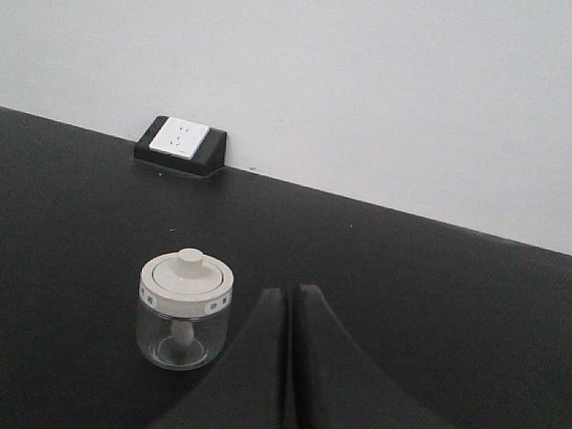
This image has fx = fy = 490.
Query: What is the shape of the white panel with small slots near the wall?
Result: Rectangular
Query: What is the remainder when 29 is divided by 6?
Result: The remainder is 5
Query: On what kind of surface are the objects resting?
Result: The objects are resting on a dark, flat surface beside a white wall.
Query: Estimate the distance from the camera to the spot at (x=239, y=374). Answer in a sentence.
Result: From the lens, the spot at (x=239, y=374) is about 83 mm away.
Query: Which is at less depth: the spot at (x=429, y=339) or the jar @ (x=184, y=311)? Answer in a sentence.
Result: In this photo, of the spot at (x=429, y=339) and the jar @ (x=184, y=311), the one closer to the camera is the jar @ (x=184, y=311).
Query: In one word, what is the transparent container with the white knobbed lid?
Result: Jar
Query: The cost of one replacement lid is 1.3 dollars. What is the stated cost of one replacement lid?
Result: 1.3 dollars
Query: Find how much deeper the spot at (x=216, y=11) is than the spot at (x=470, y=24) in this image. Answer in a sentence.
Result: Behind the spot at (x=470, y=24), at a greater camera distance, sits the spot at (x=216, y=11), by 116 mm.
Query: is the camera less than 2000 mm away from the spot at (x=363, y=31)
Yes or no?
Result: Yes.
